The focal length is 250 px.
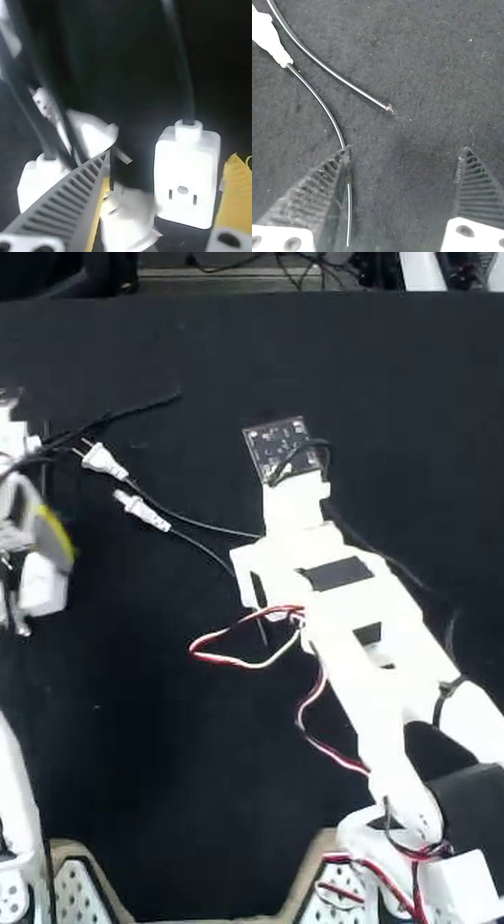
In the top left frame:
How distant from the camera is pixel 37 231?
8.2cm

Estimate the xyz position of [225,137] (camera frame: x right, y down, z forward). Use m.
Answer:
(0.058, 0.006, 0.144)

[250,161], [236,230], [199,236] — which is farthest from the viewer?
[199,236]

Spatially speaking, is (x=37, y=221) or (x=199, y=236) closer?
(x=37, y=221)

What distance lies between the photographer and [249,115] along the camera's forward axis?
137 millimetres

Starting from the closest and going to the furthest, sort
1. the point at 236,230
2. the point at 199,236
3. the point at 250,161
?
the point at 236,230 < the point at 250,161 < the point at 199,236

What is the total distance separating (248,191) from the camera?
0.318 feet

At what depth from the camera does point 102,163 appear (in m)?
0.12

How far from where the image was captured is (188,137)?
4.80 inches

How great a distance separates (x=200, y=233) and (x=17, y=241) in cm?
14.5

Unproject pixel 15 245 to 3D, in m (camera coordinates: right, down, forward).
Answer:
(-0.030, 0.033, 0.071)

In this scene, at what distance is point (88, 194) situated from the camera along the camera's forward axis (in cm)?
10.2

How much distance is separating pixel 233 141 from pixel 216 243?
86 mm

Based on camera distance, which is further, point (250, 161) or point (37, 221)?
point (250, 161)

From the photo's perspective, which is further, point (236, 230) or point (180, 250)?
point (180, 250)

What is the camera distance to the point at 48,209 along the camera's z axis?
9.0 cm

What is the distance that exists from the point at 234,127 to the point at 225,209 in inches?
2.63

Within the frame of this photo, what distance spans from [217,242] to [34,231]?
0.06 m

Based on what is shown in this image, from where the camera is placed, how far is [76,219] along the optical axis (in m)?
0.09

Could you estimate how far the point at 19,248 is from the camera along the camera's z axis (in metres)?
0.07

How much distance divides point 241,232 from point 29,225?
0.216ft

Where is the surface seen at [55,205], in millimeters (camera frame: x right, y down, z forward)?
(-25, 28, 92)
